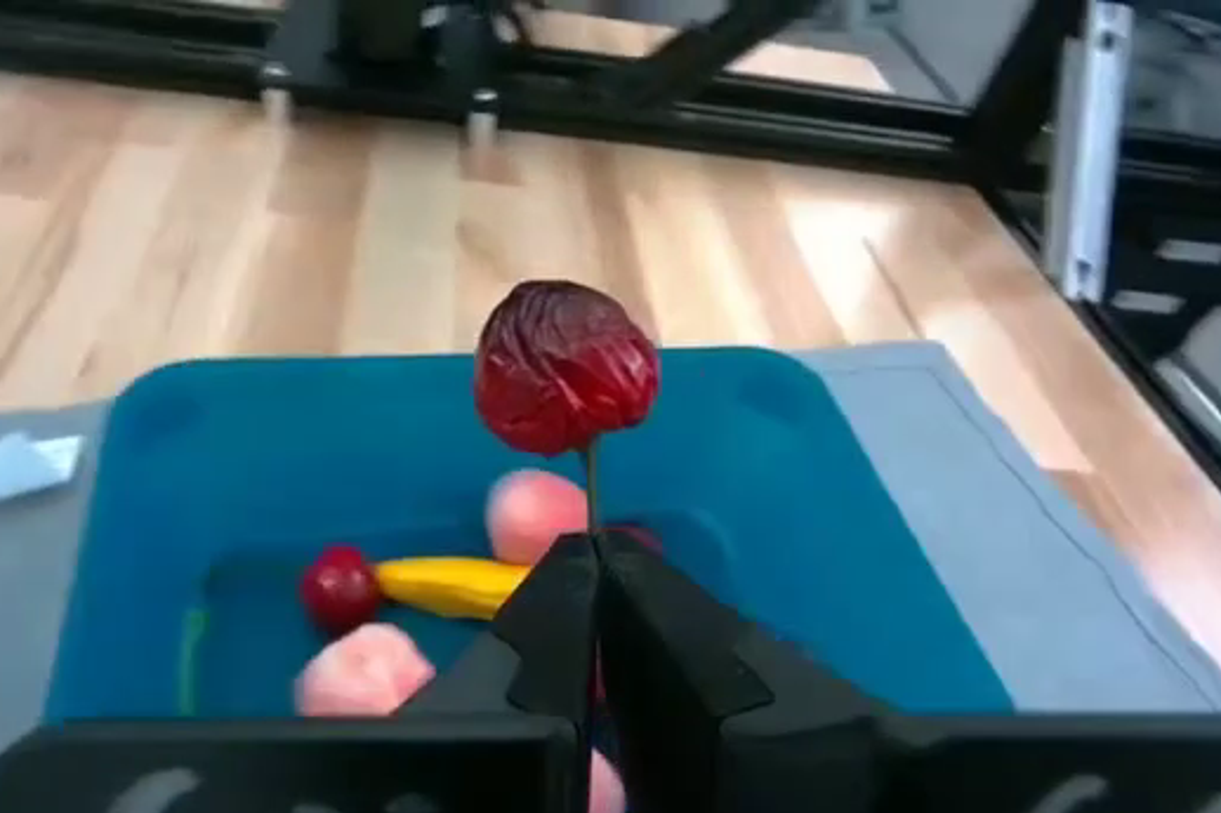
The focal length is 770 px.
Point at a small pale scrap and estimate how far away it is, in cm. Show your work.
Pixel: (8, 474)
Edge pixels: (1, 438), (17, 497)
Apparent span = √((17 - 1)² + (497 - 438)²) = 61 px
Physical span ≈ 1.9 cm
Distance = focal length · physical span / apparent span = 770 · 1.9 / 61 = 24.0 cm
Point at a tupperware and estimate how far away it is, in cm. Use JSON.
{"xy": [182, 507], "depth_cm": 19.8}
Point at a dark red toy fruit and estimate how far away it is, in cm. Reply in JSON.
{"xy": [564, 364], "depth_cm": 10.1}
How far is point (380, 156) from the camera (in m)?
0.40
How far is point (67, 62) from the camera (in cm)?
40.1
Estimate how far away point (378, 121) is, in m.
0.42
